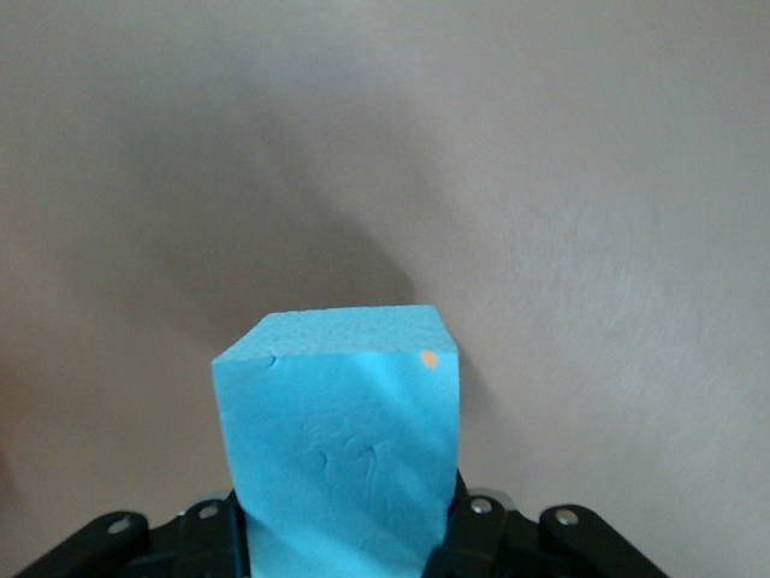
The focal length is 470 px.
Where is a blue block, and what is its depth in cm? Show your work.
Location: (338, 400)
Edge pixels: (225, 447), (457, 440)
Span in the image = √((457 - 225)² + (447 - 440)²) = 232 px
Real span ≈ 5.4 cm
Depth = focal length × real span / span in the image = 470 × 5.4 / 232 = 10.9 cm
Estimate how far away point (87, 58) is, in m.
0.191
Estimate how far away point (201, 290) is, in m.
0.199
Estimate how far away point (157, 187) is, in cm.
19.5
